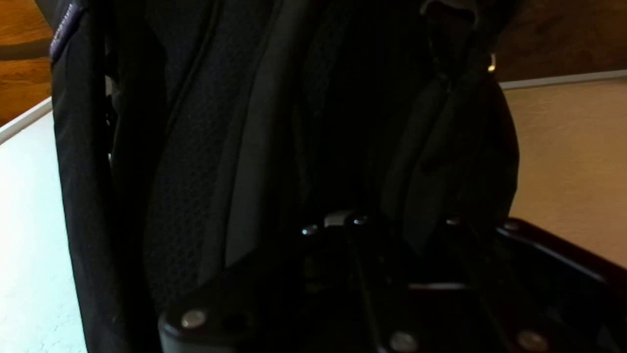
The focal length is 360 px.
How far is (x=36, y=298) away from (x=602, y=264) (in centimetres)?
42.5

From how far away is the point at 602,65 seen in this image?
1.291 ft

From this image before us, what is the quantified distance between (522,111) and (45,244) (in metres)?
0.552

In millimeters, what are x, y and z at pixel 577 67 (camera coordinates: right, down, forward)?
(290, -122, 400)

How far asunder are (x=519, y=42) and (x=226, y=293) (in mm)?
429

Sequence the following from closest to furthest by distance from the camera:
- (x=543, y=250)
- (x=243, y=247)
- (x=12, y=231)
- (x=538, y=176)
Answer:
(x=543, y=250)
(x=243, y=247)
(x=538, y=176)
(x=12, y=231)

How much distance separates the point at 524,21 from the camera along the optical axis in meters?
0.379

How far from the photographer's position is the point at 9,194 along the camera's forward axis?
20.40 inches

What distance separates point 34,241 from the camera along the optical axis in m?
0.411

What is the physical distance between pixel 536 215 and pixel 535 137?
113 mm

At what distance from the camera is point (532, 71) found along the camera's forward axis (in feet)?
1.357

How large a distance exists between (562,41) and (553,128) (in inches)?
3.90

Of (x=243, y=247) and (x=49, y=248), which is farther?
(x=49, y=248)

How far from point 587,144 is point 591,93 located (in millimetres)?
93

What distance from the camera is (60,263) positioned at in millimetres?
368

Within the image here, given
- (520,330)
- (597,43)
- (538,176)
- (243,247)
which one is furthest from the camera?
(597,43)

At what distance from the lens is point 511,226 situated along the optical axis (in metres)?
0.121

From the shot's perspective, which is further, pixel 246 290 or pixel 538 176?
pixel 538 176

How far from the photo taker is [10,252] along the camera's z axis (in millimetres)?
407

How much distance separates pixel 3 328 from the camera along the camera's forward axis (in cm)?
31.9

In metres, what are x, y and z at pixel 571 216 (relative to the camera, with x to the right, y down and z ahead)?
(0.203, 0.031, 0.285)

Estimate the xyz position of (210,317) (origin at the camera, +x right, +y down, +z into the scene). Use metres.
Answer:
(-0.024, 0.032, 0.082)
